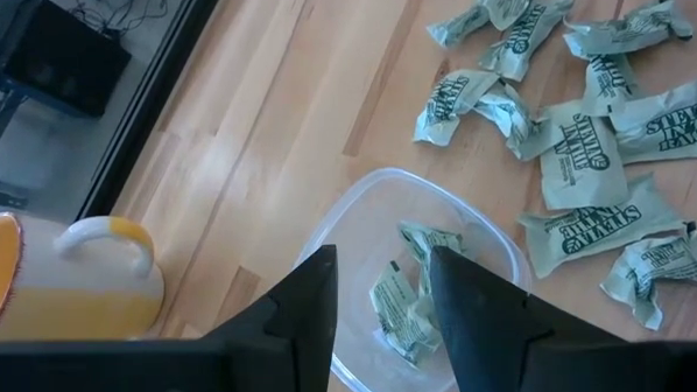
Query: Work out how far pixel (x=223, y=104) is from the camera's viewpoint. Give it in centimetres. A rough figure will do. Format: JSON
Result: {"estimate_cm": 33}
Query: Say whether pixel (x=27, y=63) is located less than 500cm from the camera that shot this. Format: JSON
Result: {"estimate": true}
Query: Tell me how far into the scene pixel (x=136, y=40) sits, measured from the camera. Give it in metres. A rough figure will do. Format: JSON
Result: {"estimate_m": 2.38}
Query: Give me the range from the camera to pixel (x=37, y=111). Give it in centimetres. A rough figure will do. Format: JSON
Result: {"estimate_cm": 268}
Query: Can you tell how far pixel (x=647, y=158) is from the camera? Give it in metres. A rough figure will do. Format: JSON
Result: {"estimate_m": 0.17}
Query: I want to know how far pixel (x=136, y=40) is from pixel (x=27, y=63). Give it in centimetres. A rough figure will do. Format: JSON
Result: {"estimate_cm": 61}
